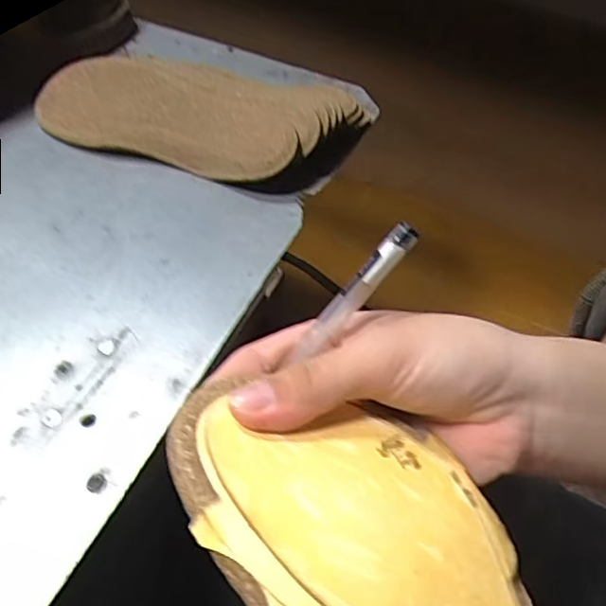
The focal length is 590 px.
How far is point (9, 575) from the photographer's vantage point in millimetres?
301

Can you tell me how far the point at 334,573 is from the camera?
0.173m

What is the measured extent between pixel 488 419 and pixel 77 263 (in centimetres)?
33.1

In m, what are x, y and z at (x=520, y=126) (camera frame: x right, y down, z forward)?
(0.430, -0.349, 1.165)

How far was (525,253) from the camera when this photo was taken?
1.070m

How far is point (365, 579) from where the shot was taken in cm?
17.6

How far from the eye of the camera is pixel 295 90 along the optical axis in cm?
51.0

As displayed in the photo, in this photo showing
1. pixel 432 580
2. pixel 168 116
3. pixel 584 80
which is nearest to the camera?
pixel 432 580

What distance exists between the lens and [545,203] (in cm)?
138.1

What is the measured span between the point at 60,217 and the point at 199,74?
17.8 cm

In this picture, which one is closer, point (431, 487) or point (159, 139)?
point (431, 487)

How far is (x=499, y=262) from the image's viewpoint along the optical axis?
1057 mm

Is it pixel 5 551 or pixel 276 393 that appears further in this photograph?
pixel 5 551

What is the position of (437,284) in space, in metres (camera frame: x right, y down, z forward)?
(0.246, -0.034, 1.073)

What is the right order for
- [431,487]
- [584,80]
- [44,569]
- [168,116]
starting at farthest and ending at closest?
1. [584,80]
2. [168,116]
3. [44,569]
4. [431,487]

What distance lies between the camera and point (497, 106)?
1085 mm

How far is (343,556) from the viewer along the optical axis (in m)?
0.177

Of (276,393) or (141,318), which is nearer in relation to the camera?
(276,393)

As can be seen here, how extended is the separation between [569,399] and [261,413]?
0.116 meters

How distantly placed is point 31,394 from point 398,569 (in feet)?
0.896

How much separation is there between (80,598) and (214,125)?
0.484m

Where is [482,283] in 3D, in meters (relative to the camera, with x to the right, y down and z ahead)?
(0.327, -0.035, 1.076)

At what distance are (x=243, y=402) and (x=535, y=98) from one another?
3.726 feet
